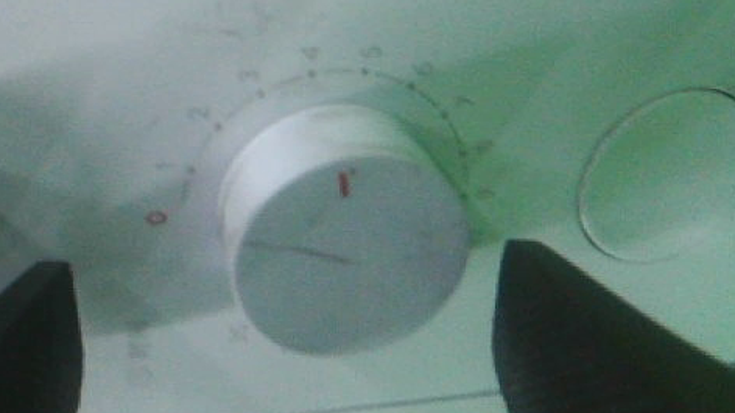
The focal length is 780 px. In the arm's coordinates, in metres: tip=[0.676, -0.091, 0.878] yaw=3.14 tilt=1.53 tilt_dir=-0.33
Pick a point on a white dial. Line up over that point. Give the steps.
White dial: pixel (344, 229)
Going straight down, the gripper lands at: (299, 308)
Error right in the picture ≈ 0.011 m
Error up in the picture ≈ 0.015 m
Picture right, in the arm's axes = (cos(yaw), sin(yaw)) = (cos(3.14), sin(3.14)) = (-1.000, 0.002)
Picture up, in the arm's axes = (-sin(yaw), cos(yaw)) = (-0.002, -1.000)
Move = error right × picture right + error up × picture up = 0.011 × (-1.000, 0.002) + 0.015 × (-0.002, -1.000) = (-0.011, -0.015) m
Goal = tip + move = (0.676, -0.091) + (-0.011, -0.015) = (0.665, -0.106) m
Distance to move = √((-0.011)² + (-0.015)²) = 0.019 m
Lined up to begin with (within 0.02 m)? 0.019 < 0.02, so yes
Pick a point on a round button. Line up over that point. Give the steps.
Round button: pixel (671, 172)
Going straight down, the gripper lands at: (299, 308)
Error right in the picture ≈ -0.005 m (as if seen from straight overhead; perspective puts the point's pixel right of the landing spot)
Error up in the picture ≈ 0.021 m
Picture right, in the arm's axes = (cos(yaw), sin(yaw)) = (cos(3.14), sin(3.14)) = (-1.000, 0.002)
Picture up, in the arm's axes = (-sin(yaw), cos(yaw)) = (-0.002, -1.000)
Move = error right × picture right + error up × picture up = -0.005 × (-1.000, 0.002) + 0.021 × (-0.002, -1.000) = (0.005, -0.021) m
Goal = tip + move = (0.676, -0.091) + (0.005, -0.021) = (0.681, -0.112) m
Distance to move = √(0.005² + (-0.021)²) = 0.022 m
Lined up to begin with (within 0.02 m)? 0.022 ≥ 0.02, so no
